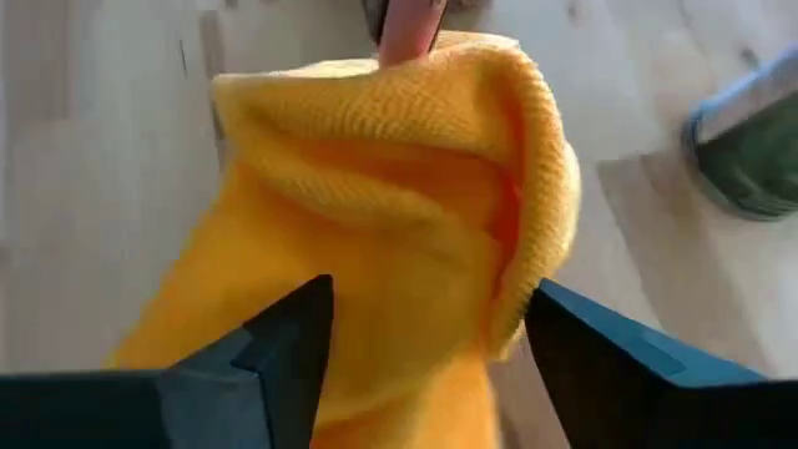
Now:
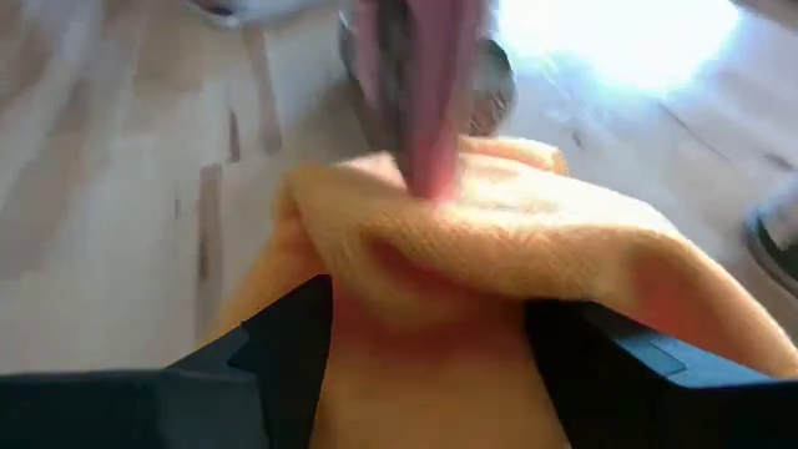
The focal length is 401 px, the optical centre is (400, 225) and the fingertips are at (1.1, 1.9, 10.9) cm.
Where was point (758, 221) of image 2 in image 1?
[700, 120]
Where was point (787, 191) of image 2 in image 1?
[737, 89]
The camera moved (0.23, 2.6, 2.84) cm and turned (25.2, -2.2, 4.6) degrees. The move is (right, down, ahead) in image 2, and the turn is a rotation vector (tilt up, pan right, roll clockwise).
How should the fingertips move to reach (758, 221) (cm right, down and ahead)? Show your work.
Same point in image 1: (700, 120)
Lens distortion: small
Without the rotation = (700, 120) rotated by (-25.2, 2.2, -4.6) degrees = (713, 274)
Shift in y = 274 - 221 = 53 px
Pixels from centre = 274 - 225 = 49 px
Depth = (focal length · move down - pixels from centre · move ahead) / shift = (401 · 2.6 - 49 · 2.84) / 53 = (1042.6 - 139.16) / 53 = 903.44 / 53 = 17.0 cm
Right of the camera ≈ 15.4 cm
Down from the camera ≈ -0.2 cm
Offset = (right, down, depth) - fingertips = (15.4, -0.2, 17.0) - (1.1, 1.9, 10.9) = (14.3, -2.1, 6.1) cm
Between the fingers? no
